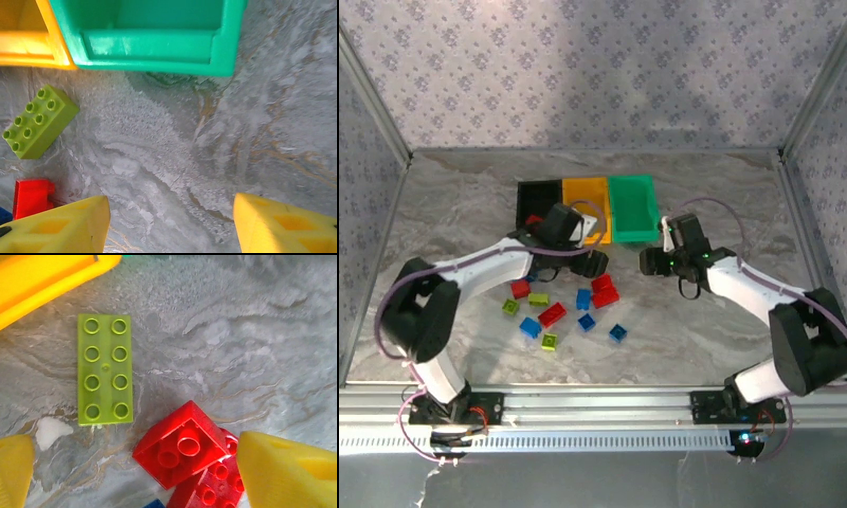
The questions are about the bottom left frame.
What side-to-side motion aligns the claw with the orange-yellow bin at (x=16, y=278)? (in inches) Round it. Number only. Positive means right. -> -2
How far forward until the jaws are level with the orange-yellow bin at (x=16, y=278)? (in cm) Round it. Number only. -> 5
